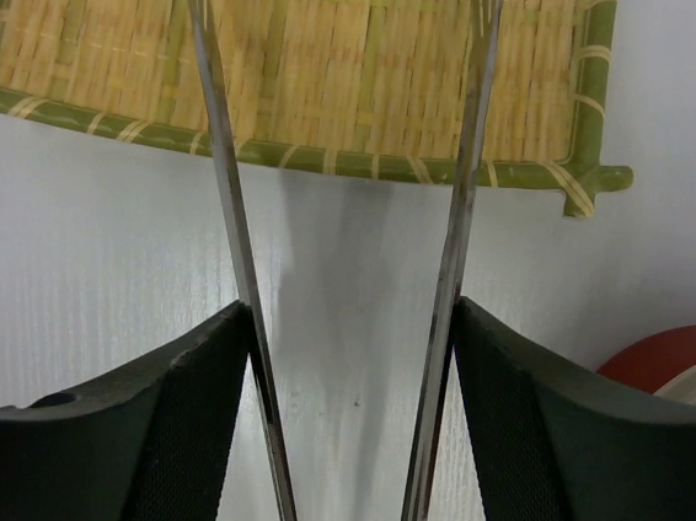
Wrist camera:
Of pixel [510, 17] and pixel [524, 435], which lies nearer to the camera?
(a) pixel [510, 17]
(b) pixel [524, 435]
(b)
Depth estimate for pixel [253, 431], please.
(a) 10.4 cm
(b) 18.4 cm
(c) 5.9 cm
(d) 32.5 cm
(b)
What's the depth to pixel [6, 134]?
(a) 29.8 cm
(b) 17.7 cm
(c) 10.5 cm
(d) 6.2 cm
(b)
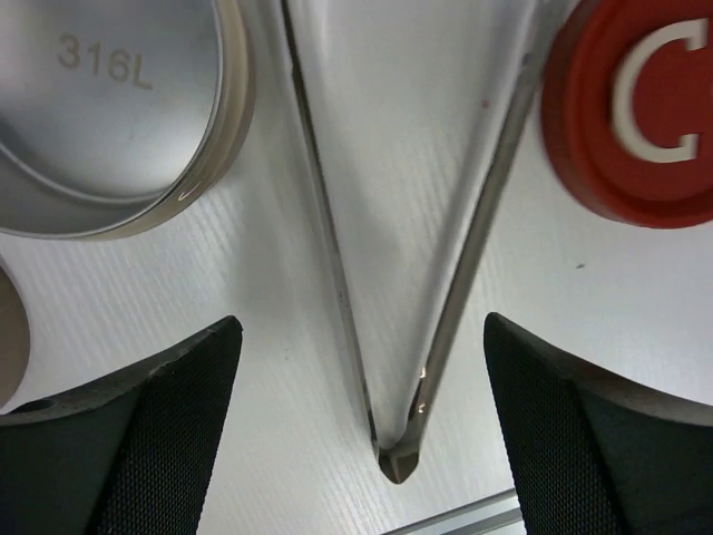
Depth estimate for pixel [562, 60], please.
(a) 10.0 cm
(b) 17.6 cm
(c) 31.0 cm
(b)
What's the depth to pixel [514, 56]?
(a) 35.9 cm
(b) 18.5 cm
(c) 9.5 cm
(d) 70.0 cm
(b)
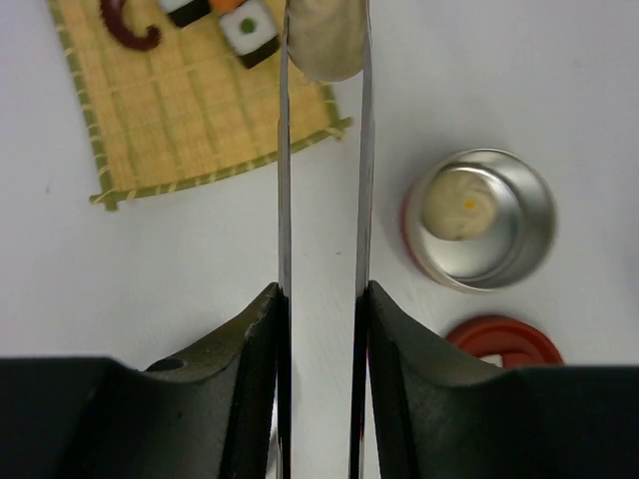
Depth estimate for pixel [200, 93], please.
(a) 34.2 cm
(b) 15.6 cm
(c) 74.7 cm
(a)
What's the depth to pixel [480, 377]?
(a) 3.2 cm
(b) 11.9 cm
(c) 6.1 cm
(d) 23.0 cm
(c)
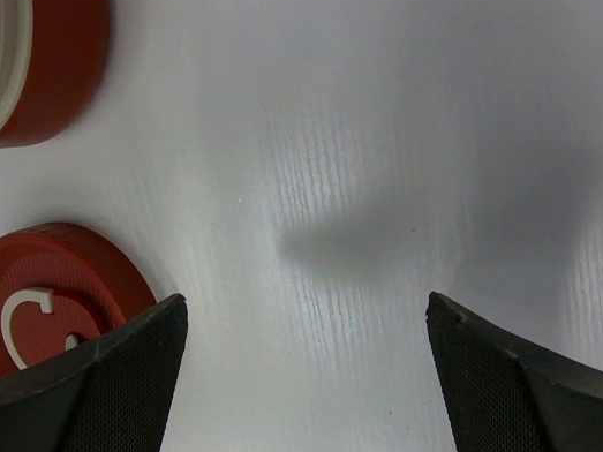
Depth estimate for pixel [329, 287], please.
(a) 17.7 cm
(b) 30.3 cm
(c) 10.4 cm
(d) 6.1 cm
(a)
What's the depth to pixel [398, 338]?
(a) 9.3 cm
(b) 17.1 cm
(b)
